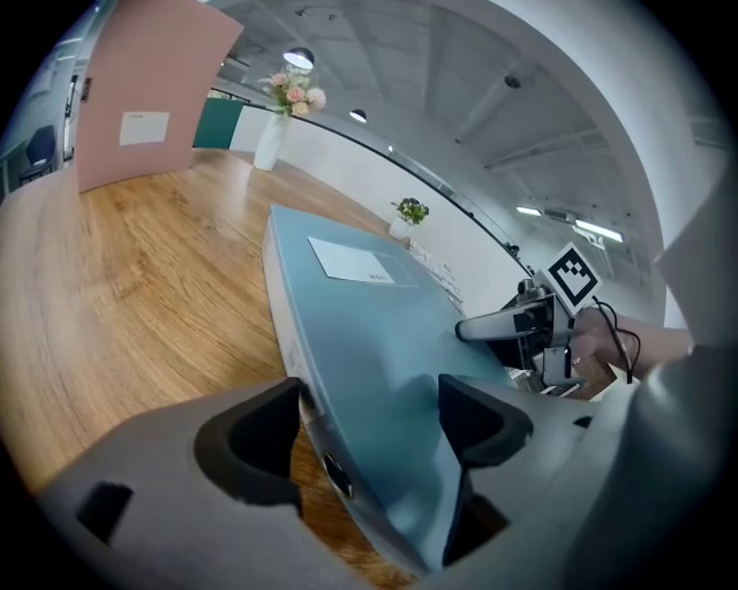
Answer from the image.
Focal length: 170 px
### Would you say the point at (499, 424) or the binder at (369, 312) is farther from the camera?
The binder at (369, 312)

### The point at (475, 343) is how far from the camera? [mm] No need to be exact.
166 mm

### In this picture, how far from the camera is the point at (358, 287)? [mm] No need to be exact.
147 mm

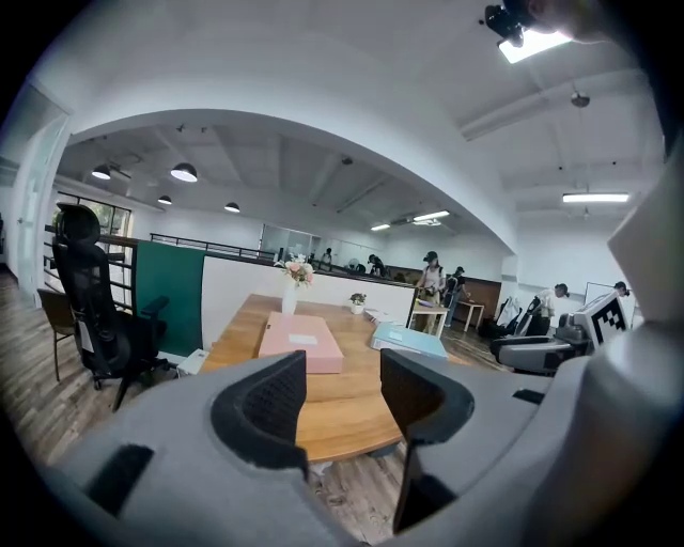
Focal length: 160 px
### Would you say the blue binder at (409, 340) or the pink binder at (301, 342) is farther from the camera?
The blue binder

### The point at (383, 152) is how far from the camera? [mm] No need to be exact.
1287 mm

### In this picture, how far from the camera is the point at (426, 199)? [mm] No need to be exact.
4033 mm

